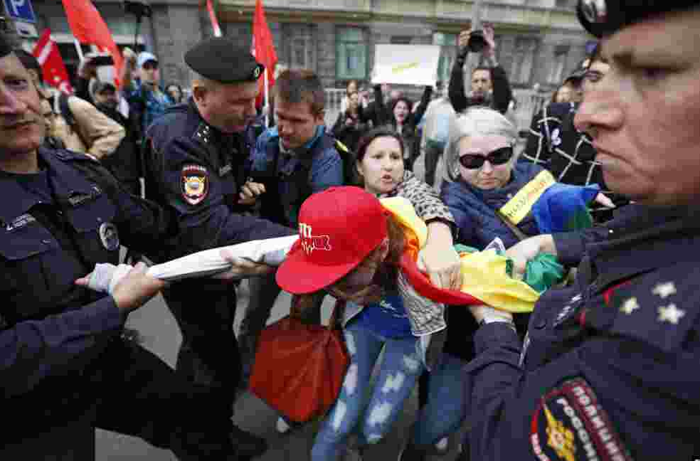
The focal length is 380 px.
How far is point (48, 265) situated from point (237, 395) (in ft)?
5.42

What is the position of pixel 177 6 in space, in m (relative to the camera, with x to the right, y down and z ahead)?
(-6.70, -8.71, 14.54)

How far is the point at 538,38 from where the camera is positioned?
2089cm

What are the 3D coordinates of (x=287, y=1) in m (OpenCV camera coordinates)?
(-2.77, -10.05, 16.51)

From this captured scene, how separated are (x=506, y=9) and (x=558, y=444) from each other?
78.5 ft

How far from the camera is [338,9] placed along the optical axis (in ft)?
55.9

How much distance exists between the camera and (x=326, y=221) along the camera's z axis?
1.21 meters

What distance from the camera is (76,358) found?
1.14 m

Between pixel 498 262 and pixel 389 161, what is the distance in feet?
3.70

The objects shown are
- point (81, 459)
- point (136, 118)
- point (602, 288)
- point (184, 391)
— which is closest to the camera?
point (602, 288)

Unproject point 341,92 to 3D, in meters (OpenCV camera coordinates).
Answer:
(-0.30, -4.93, 13.49)

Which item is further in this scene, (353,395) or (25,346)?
(353,395)

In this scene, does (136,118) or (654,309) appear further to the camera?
(136,118)

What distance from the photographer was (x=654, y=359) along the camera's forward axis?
0.55 metres

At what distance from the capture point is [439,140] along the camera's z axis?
5971mm

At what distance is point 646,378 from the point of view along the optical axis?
549 mm

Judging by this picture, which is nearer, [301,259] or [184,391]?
[301,259]

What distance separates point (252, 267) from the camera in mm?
1439

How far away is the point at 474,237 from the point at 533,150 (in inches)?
78.6

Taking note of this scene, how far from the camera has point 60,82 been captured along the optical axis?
5.21 metres

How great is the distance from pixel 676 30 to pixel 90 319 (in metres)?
1.50

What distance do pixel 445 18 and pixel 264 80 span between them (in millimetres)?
17793

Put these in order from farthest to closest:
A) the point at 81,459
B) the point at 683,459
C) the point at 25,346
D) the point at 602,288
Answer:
the point at 81,459, the point at 25,346, the point at 602,288, the point at 683,459
